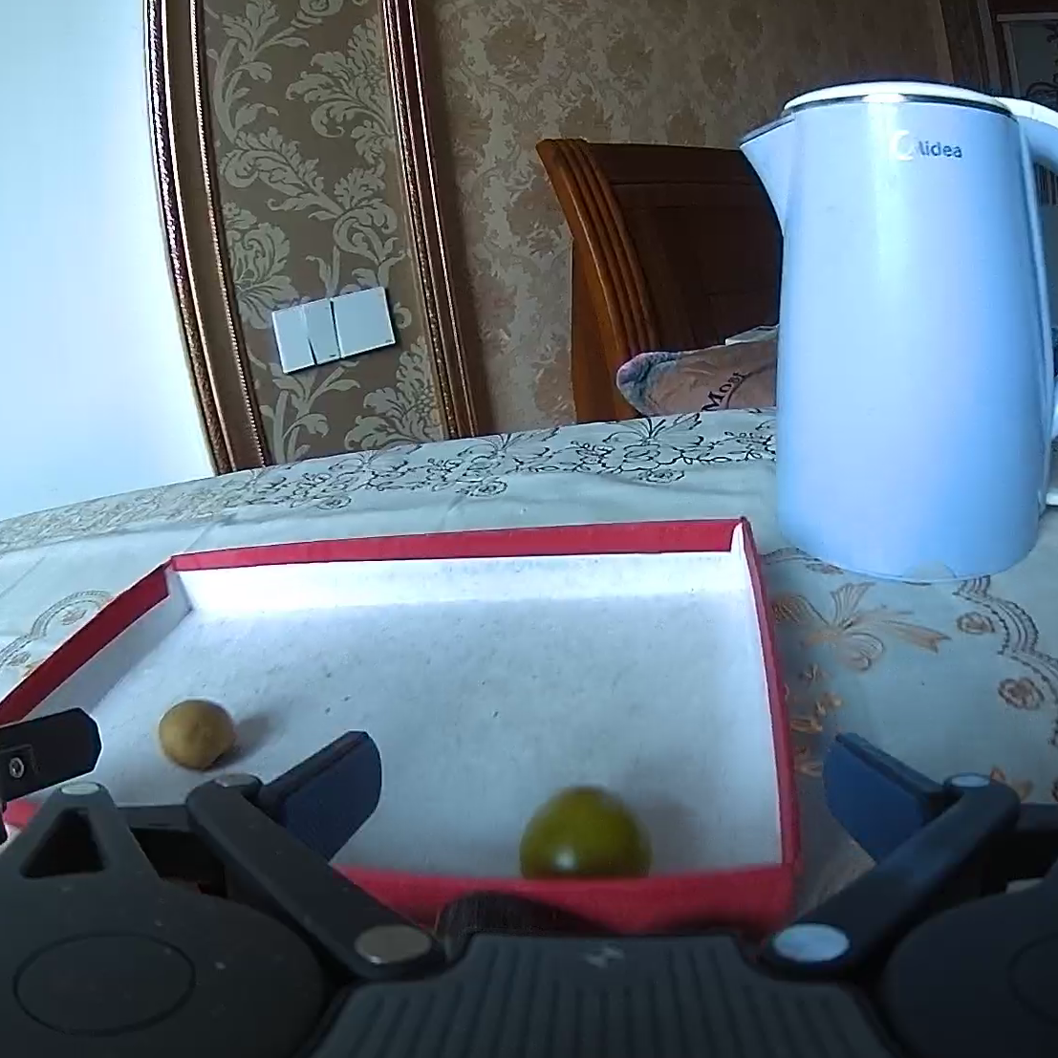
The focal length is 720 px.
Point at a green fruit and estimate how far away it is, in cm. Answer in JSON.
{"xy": [583, 834], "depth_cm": 16.8}
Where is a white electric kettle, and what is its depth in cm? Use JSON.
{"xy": [922, 411], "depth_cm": 29.5}
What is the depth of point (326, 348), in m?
0.933
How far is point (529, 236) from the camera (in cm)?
115.0
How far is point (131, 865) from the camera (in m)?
0.060
